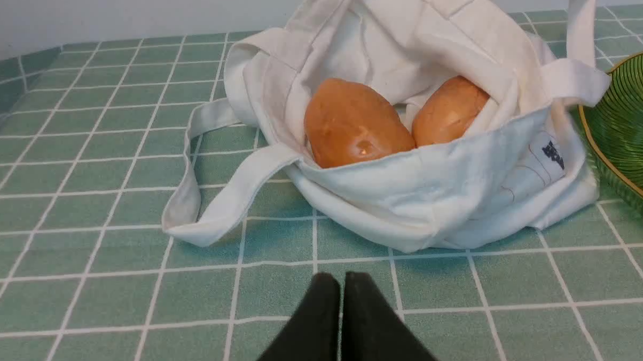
What's the distance from my viewpoint to the surface at (520, 93)?
A: 0.55 m
B: 0.29 m
B
Looking at this photo, is the surface at (182, 198) or the surface at (614, 177) farther from where the picture was taken?
A: the surface at (182, 198)
B: the surface at (614, 177)
A
Need depth of the surface at (182, 324) from the camera.
A: 0.27 m
B: 0.13 m
A
Does the surface at (485, 243) or the surface at (221, 62) sit farther from the camera?
A: the surface at (485, 243)
B: the surface at (221, 62)
B
Work out how far the surface at (182, 198) is from the surface at (221, 62).
A: 0.43 m
B: 0.21 m
B
How far is the surface at (91, 125) from where the picture was taken?
A: 0.79 m
B: 0.42 m
B
